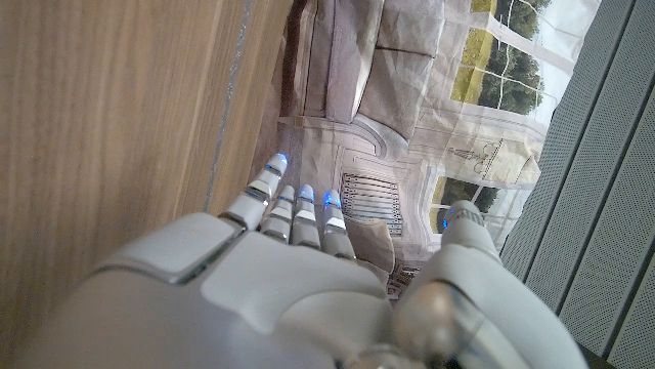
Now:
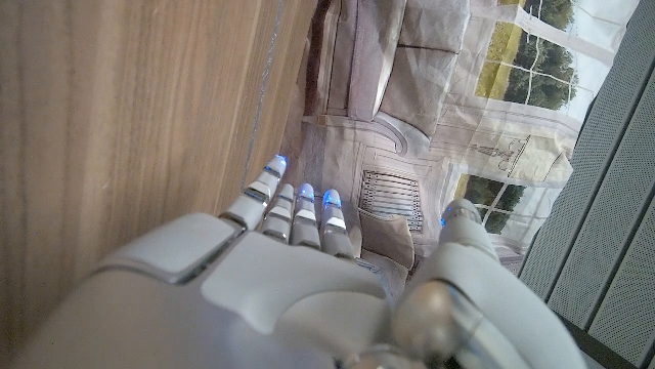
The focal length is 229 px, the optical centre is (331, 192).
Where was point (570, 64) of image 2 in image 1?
[537, 71]
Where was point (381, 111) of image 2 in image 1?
[359, 113]
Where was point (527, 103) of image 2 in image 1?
[499, 107]
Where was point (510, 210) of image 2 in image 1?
[485, 212]
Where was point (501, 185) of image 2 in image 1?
[476, 187]
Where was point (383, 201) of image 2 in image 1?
[362, 205]
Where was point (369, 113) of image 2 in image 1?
[348, 115]
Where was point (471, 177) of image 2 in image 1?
[448, 180]
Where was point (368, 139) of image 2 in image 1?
[347, 142]
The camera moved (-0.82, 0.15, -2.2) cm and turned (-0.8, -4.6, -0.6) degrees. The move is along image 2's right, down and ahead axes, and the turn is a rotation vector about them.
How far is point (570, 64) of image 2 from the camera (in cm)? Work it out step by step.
Match in image 1: (537, 71)
Lens distortion: small, but non-square pixels can throw off triangulation
Estimated depth ≈ 58.1 cm
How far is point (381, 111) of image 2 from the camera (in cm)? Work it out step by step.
Match in image 1: (359, 113)
Lens distortion: small
With the camera's turn undone = (359, 113) rotated by (0.8, 4.6, 0.6) degrees = (379, 109)
Parallax in x = 379 − 381 = -2 px, too small to triangulate
Estimated depth ≈ 61.8 cm
